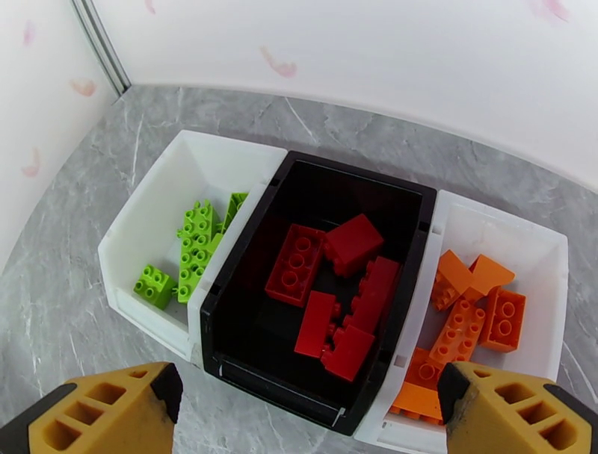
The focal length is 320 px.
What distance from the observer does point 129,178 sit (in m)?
0.374

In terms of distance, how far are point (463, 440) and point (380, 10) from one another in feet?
1.223

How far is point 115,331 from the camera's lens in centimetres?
26.6

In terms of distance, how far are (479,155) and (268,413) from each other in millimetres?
349

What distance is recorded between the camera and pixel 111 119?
0.465 m

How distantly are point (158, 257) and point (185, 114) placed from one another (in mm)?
244

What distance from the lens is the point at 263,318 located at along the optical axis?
0.842 feet

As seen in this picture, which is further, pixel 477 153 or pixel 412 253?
pixel 477 153

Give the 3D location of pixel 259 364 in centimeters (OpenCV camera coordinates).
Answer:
(-4.0, 11.1, 23.7)

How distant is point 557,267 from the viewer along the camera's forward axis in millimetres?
173

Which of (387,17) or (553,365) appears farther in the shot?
(387,17)

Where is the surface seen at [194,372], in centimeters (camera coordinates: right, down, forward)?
(-9.9, 12.7, 24.1)

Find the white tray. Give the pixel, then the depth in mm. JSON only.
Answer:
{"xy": [149, 216], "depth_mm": 267}

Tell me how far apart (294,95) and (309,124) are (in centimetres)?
8.2

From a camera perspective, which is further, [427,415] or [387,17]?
[387,17]

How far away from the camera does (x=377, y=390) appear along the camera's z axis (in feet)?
0.513

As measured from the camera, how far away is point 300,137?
1.200 ft

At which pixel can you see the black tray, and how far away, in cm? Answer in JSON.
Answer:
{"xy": [329, 175], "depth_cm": 23.9}

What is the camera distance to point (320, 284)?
267mm
